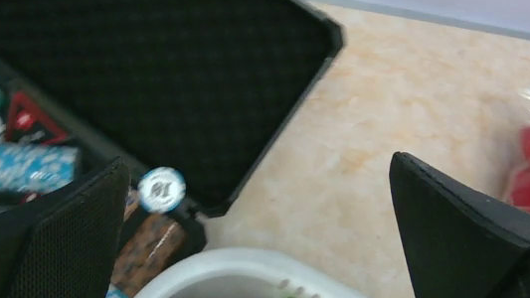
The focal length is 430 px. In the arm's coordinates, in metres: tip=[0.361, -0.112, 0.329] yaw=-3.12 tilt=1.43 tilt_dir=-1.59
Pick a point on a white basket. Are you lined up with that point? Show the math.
White basket: at (225, 276)
Spot straight below the gripper: (194, 262)
Offset right in the picture ≈ 0.021 m
Offset up in the picture ≈ -0.006 m
Picture right, in the arm's axes = (cos(yaw), sin(yaw)) = (cos(-3.12), sin(-3.12)) = (-1.000, -0.022)
Picture up, in the arm's axes = (-sin(yaw), cos(yaw)) = (0.022, -1.000)
Move = offset right × picture right + offset up × picture up = 0.021 × (-1.000, -0.022) + (-0.006) × (0.022, -1.000) = (-0.021, 0.006) m
Target = tip + move = (0.361, -0.112) + (-0.021, 0.006) = (0.340, -0.106) m
Distance to move = √((-0.021)² + 0.006²) = 0.022 m
Lined up (within 0.02 m)? 0.022 ≥ 0.02, so no
